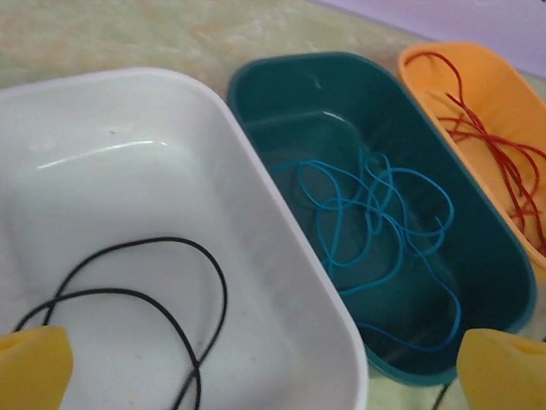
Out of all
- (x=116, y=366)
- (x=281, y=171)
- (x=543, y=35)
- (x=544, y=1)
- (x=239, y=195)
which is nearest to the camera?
(x=116, y=366)

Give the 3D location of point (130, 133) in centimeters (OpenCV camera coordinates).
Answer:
(-10.2, -5.1, 27.5)

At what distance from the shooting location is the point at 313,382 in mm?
222

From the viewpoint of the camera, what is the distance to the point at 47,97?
0.223 m

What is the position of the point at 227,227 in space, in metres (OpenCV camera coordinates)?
(-0.032, 0.016, 0.275)

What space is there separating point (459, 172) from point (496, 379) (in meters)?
0.252

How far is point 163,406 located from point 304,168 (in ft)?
0.677

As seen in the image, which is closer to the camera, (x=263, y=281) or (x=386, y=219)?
(x=263, y=281)

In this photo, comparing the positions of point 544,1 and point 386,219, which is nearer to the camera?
point 386,219

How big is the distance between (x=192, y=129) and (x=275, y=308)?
0.134 meters

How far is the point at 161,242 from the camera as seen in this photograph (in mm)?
261

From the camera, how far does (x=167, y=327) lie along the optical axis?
23.7 cm

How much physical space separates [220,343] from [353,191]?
17.2 cm

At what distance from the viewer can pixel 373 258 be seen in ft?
1.027

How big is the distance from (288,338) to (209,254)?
0.076 metres

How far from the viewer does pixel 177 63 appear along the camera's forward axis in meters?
0.353

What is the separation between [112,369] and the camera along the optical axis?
21.7 cm

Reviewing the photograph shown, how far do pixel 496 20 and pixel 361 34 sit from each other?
0.687 ft

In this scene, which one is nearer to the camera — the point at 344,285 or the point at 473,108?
the point at 344,285

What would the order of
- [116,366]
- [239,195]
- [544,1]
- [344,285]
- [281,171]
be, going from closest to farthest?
[116,366] → [239,195] → [344,285] → [281,171] → [544,1]

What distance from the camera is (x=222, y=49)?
382mm

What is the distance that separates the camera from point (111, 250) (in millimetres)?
247

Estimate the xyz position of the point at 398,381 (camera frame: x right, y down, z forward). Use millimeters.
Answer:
(66, 93, 209)
